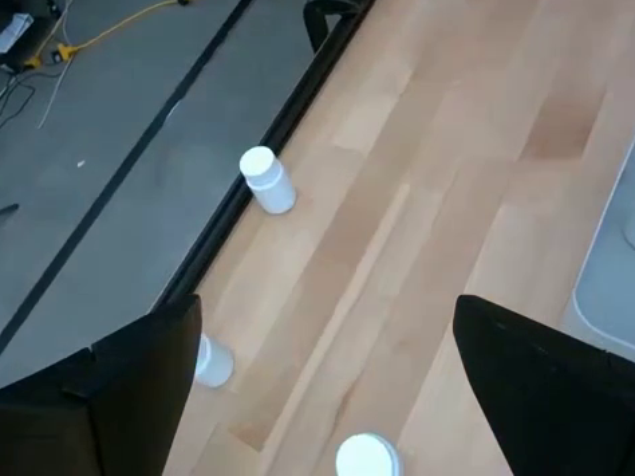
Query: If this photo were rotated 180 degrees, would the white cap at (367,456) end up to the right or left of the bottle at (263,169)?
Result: Left.
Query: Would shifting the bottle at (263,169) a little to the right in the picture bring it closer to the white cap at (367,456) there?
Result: Yes.
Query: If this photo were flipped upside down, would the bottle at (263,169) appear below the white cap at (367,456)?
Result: Yes.
